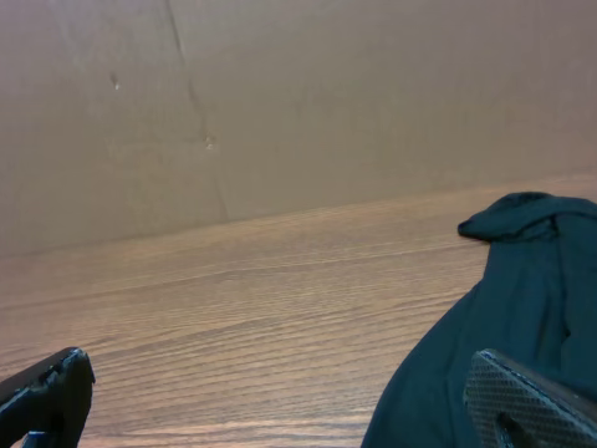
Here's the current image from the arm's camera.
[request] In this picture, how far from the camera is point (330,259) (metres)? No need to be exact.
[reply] 0.50 m
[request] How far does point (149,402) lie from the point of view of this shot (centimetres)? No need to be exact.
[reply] 33 cm
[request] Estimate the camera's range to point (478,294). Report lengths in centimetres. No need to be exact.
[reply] 38 cm
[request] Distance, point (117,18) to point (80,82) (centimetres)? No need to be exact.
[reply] 10 cm
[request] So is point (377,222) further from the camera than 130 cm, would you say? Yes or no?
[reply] No
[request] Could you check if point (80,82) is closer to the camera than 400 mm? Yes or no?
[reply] No
